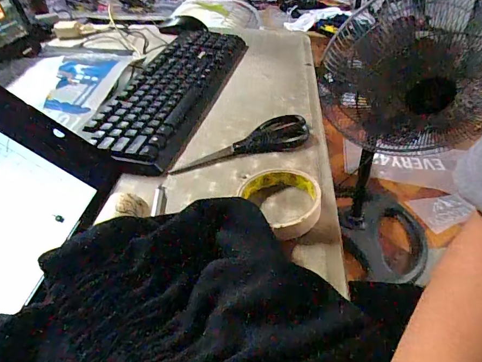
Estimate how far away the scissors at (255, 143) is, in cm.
46.5
